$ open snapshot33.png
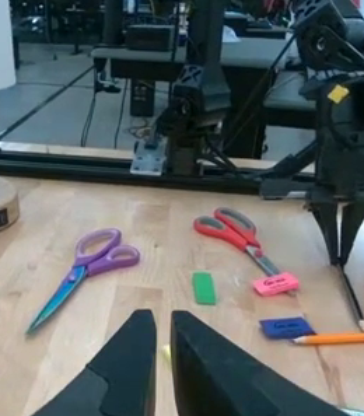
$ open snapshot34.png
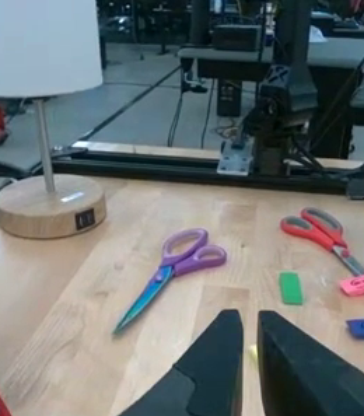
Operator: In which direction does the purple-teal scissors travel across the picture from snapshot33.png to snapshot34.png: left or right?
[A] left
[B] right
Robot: [B] right
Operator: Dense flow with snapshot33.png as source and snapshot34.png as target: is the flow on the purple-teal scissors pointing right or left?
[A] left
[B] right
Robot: [B] right
